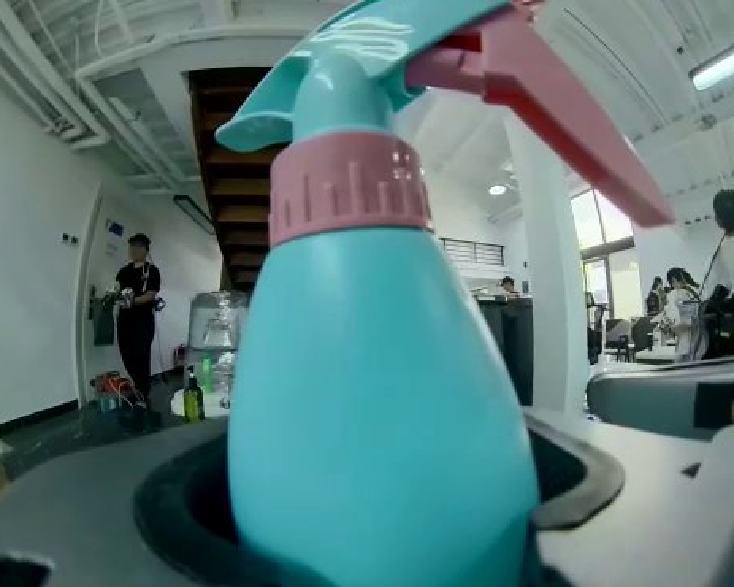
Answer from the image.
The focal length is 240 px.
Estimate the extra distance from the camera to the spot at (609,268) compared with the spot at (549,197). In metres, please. 3.42 m
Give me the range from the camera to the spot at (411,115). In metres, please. 4.49 m
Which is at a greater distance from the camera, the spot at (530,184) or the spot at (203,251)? The spot at (203,251)
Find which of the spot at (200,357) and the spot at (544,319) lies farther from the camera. The spot at (200,357)
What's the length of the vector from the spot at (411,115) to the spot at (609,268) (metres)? 6.43 m
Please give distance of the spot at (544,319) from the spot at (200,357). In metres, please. 2.23 m
